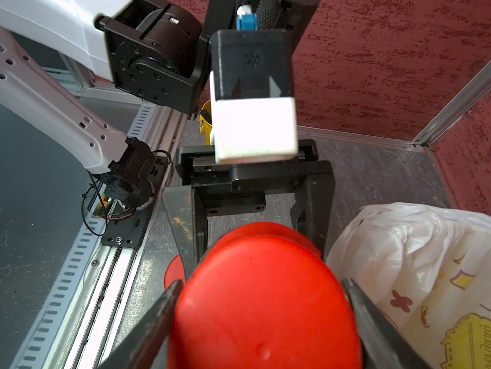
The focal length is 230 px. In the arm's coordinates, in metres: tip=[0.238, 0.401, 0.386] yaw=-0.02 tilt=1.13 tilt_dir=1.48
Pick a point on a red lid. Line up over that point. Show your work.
Red lid: pixel (263, 316)
Going straight down, the gripper lands at: (260, 295)
Gap right in the image ≈ -0.003 m
Gap up in the image ≈ -0.009 m
Image right, in the arm's axes = (cos(yaw), sin(yaw)) = (cos(-0.02), sin(-0.02)) = (1.000, -0.020)
Image up, in the arm's axes = (-sin(yaw), cos(yaw)) = (0.020, 1.000)
Move = gap right * image right + gap up * image up = -0.003 * (1.000, -0.020) + (-0.009) * (0.020, 1.000) = (-0.003, -0.009) m
Goal = tip + move = (0.238, 0.401) + (-0.003, -0.009) = (0.235, 0.392) m
Length of the move = sqrt((-0.003)^2 + (-0.009)^2) = 0.009 m
Already lined up (within 0.02 m)? 0.009 < 0.02, so yes
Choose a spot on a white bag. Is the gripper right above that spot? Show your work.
White bag: pixel (472, 293)
Going straight down, the gripper lands at: (260, 295)
Gap right in the image ≈ 0.232 m
Gap up in the image ≈ 0.029 m
Image right, in the arm's axes = (cos(yaw), sin(yaw)) = (cos(-0.02), sin(-0.02)) = (1.000, -0.020)
Image up, in the arm's axes = (-sin(yaw), cos(yaw)) = (0.020, 1.000)
Move = gap right * image right + gap up * image up = 0.232 * (1.000, -0.020) + 0.029 * (0.020, 1.000) = (0.233, 0.024) m
Goal = tip + move = (0.238, 0.401) + (0.233, 0.024) = (0.471, 0.425) m
Length of the move = sqrt(0.233^2 + 0.024^2) = 0.234 m
Lined up (within 0.02 m)? 0.234 >= 0.02, so no
